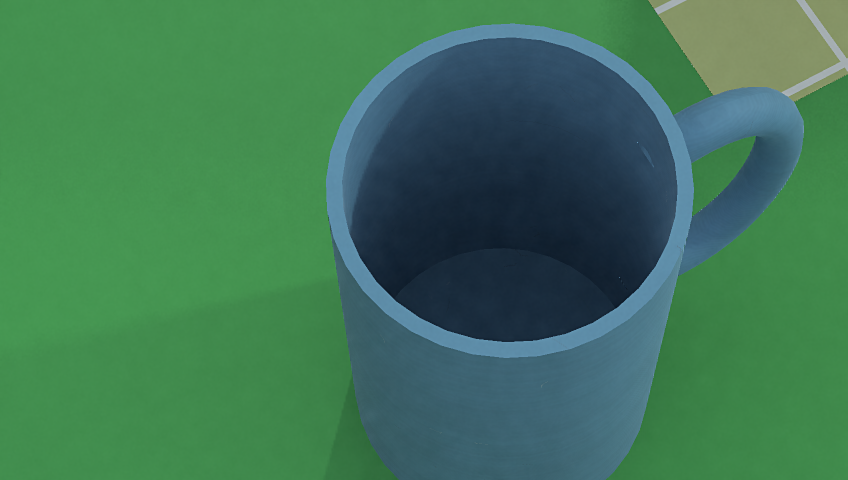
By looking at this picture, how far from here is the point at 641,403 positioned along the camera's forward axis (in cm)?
44.9

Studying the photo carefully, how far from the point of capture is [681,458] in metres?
0.476

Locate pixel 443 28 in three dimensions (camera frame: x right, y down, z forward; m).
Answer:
(0.005, -0.053, 0.521)

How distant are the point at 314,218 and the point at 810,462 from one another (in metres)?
0.130

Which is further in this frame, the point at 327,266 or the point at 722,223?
the point at 327,266

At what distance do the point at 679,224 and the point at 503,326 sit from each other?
4.29 inches

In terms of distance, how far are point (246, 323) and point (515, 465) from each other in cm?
8.8

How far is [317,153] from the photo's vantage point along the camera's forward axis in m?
0.508

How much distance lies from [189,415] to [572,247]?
0.097 meters

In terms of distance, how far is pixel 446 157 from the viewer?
0.442 metres

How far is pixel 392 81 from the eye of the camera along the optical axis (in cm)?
39.6

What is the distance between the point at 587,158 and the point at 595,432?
57 millimetres

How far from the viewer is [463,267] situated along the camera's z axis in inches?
19.34

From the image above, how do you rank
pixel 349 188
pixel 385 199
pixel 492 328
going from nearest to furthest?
1. pixel 349 188
2. pixel 385 199
3. pixel 492 328

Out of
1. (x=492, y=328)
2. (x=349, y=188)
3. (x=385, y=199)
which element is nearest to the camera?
(x=349, y=188)

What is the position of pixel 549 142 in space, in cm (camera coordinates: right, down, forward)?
(2.6, -2.0, 43.7)

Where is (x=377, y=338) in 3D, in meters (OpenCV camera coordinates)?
(-0.009, 0.019, 0.395)

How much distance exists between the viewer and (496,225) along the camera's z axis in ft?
1.576

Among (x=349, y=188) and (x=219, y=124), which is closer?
(x=349, y=188)

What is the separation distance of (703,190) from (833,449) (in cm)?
7.0

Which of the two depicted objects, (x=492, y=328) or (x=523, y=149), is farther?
(x=492, y=328)

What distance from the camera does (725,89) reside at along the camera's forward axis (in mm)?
513

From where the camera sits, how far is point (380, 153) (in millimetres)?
416
